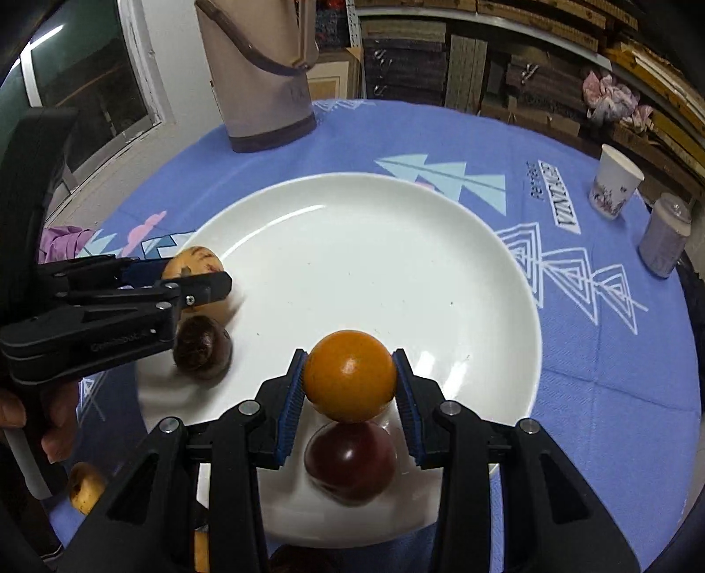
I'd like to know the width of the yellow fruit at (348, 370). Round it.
~4 cm
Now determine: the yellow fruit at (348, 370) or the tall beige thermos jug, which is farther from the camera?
the tall beige thermos jug
